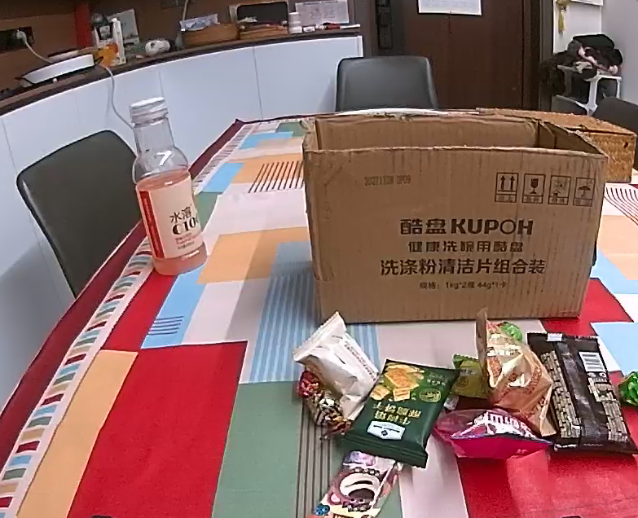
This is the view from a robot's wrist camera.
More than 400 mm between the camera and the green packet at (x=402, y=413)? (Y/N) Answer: N.
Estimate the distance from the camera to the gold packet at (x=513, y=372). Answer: 283 mm.
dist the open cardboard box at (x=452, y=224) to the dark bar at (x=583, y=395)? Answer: 155 mm.
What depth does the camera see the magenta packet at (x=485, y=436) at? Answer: 245 mm.
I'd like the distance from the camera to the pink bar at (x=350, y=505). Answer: 242 mm.
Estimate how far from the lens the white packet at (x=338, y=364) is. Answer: 322 mm.
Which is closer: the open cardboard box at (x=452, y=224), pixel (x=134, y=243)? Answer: The open cardboard box at (x=452, y=224).
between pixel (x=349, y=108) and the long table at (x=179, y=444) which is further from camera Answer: Pixel (x=349, y=108).
